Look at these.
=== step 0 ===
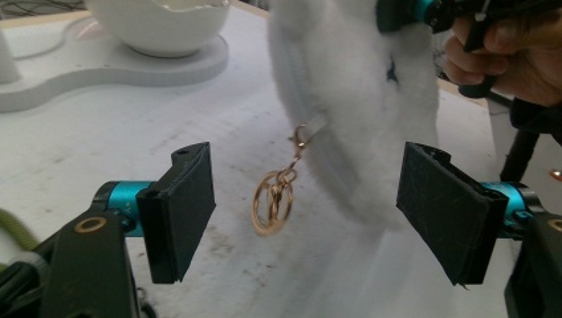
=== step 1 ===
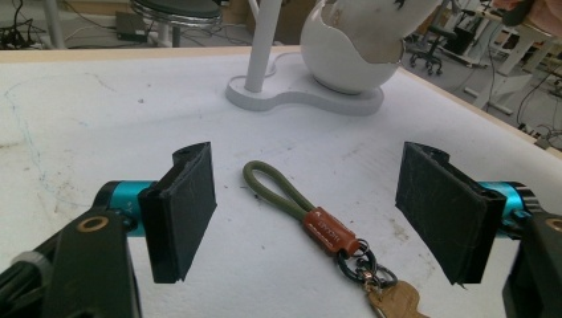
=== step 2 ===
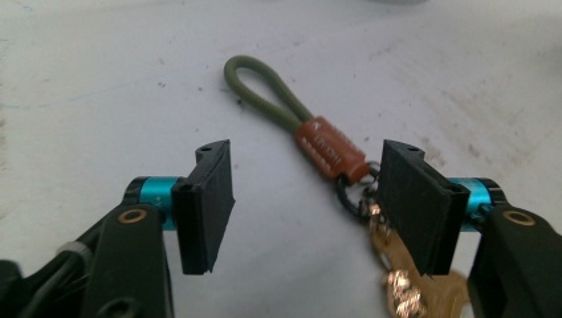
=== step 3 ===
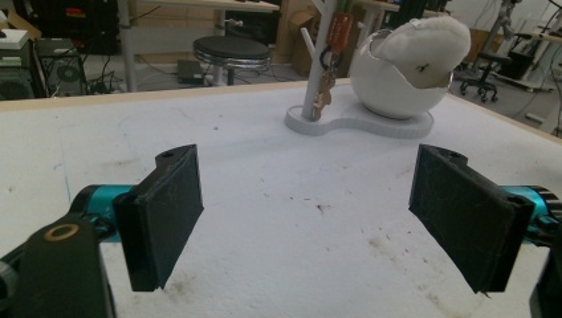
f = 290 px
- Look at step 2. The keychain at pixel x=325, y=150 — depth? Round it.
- 14 centimetres
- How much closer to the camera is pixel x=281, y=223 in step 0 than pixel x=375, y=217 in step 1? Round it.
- 5 centimetres
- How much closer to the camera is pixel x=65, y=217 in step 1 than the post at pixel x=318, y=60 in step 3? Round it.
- 16 centimetres
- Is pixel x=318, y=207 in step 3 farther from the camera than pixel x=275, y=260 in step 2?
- yes
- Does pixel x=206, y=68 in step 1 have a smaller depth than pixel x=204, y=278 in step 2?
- no
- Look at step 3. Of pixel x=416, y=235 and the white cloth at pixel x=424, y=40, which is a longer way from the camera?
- the white cloth at pixel x=424, y=40
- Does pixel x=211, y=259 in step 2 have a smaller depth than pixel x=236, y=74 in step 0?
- yes
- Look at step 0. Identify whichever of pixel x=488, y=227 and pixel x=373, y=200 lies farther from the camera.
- pixel x=373, y=200
